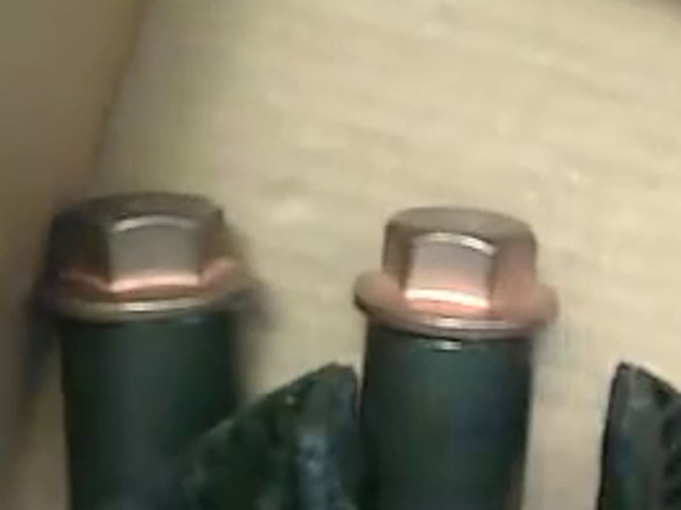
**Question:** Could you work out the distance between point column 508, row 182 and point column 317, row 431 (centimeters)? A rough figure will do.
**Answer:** Around 4 cm, point to point.

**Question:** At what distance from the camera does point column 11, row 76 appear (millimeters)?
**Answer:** The depth is 96 mm.

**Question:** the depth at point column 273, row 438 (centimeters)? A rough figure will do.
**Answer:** Maybe 11 cm.

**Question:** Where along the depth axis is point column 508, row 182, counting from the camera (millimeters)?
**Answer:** 129 mm, roughly.

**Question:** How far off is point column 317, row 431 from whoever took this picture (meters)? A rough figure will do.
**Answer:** Roughly 0.11 m from the viewpoint.

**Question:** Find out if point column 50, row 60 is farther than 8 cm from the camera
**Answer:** Yep.

